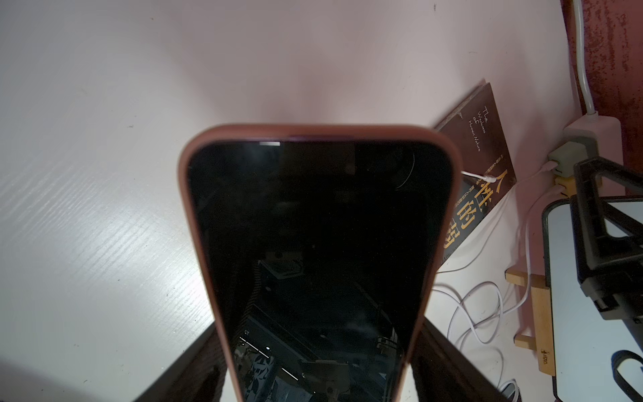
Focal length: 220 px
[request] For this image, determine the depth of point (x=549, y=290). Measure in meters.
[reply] 0.325 meters
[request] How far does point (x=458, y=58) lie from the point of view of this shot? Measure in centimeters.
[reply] 26.5 centimeters
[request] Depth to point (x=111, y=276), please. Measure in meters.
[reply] 0.178 meters
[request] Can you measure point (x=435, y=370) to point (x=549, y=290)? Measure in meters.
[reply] 0.393 meters
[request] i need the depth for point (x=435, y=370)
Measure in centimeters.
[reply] 7.4 centimeters
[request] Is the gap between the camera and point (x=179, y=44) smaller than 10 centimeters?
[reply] no
